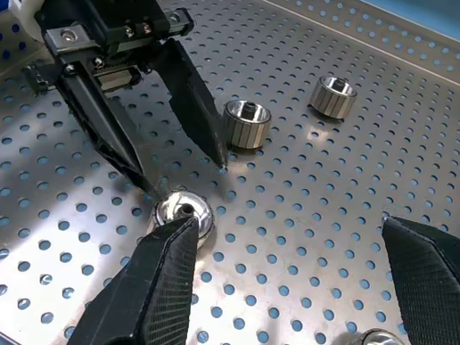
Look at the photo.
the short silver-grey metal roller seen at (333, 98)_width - 3.2 centimetres
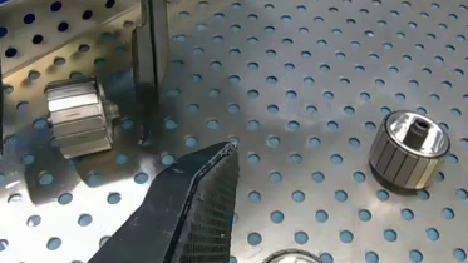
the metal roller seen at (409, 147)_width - 3.4 centimetres
